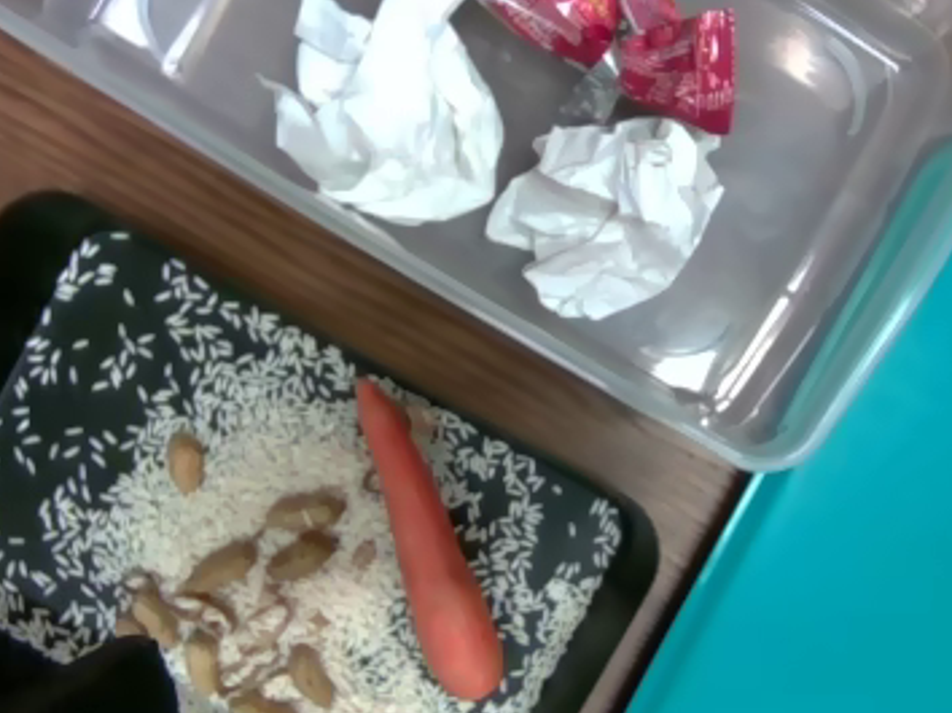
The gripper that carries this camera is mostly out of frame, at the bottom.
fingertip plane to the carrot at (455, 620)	18.4 cm.
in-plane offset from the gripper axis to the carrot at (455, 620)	Left by 5.1 cm and down by 15.4 cm.
